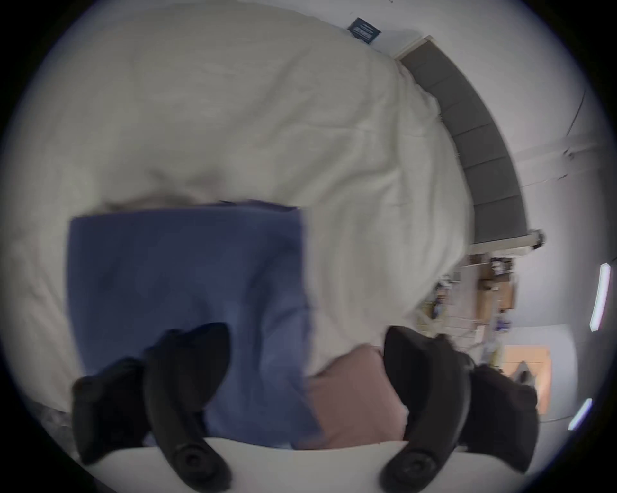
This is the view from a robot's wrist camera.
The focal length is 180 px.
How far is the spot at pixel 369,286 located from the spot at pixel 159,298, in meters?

0.243

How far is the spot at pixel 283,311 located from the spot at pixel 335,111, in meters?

0.298

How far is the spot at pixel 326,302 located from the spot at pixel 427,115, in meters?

0.786

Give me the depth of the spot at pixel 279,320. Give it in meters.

0.165

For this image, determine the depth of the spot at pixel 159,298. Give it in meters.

0.111

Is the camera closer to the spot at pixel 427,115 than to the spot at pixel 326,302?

no

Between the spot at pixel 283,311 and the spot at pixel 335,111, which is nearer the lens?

spot at pixel 283,311

